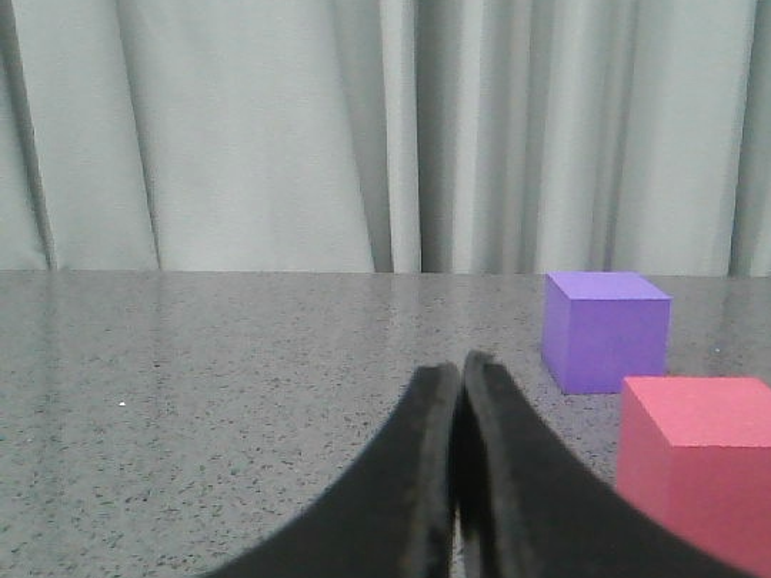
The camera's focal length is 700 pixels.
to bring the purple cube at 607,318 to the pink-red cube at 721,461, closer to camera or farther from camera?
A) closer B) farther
A)
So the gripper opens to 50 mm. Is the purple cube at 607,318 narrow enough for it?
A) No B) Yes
A)
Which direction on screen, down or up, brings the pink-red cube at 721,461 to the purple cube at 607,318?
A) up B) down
A)
